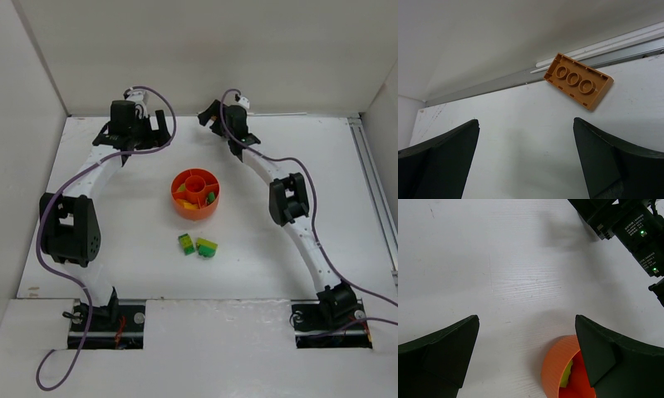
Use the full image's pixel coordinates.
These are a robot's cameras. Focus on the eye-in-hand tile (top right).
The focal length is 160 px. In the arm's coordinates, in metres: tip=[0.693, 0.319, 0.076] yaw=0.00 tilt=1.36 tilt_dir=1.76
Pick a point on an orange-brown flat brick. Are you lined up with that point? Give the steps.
Orange-brown flat brick: at (579, 80)
Going straight down, the gripper lands at: (549, 128)
Error right in the image ≈ 0.044 m
Error up in the image ≈ 0.036 m
Image right, in the arm's axes = (cos(yaw), sin(yaw)) = (cos(0.00), sin(0.00)) = (1.000, 0.000)
Image up, in the arm's axes = (-sin(yaw), cos(yaw)) = (0.000, 1.000)
Move = error right * image right + error up * image up = 0.044 * (1.000, 0.000) + 0.036 * (0.000, 1.000) = (0.044, 0.036) m
Target = tip + move = (0.693, 0.319) + (0.044, 0.036) = (0.737, 0.355) m
Length of the move = sqrt(0.044^2 + 0.036^2) = 0.057 m
Lined up (within 0.02 m)? 0.057 >= 0.02, so no
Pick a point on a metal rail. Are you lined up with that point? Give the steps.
Metal rail: at (502, 80)
Going straight down, the gripper lands at: (549, 128)
Error right in the image ≈ -0.101 m
Error up in the image ≈ 0.103 m
Image right, in the arm's axes = (cos(yaw), sin(yaw)) = (cos(0.00), sin(0.00)) = (1.000, 0.000)
Image up, in the arm's axes = (-sin(yaw), cos(yaw)) = (0.000, 1.000)
Move = error right * image right + error up * image up = -0.101 * (1.000, 0.000) + 0.103 * (0.000, 1.000) = (-0.101, 0.103) m
Target = tip + move = (0.693, 0.319) + (-0.101, 0.103) = (0.592, 0.422) m
Length of the move = sqrt((-0.101)^2 + 0.103^2) = 0.144 m
Lined up (within 0.02 m)? 0.144 >= 0.02, so no
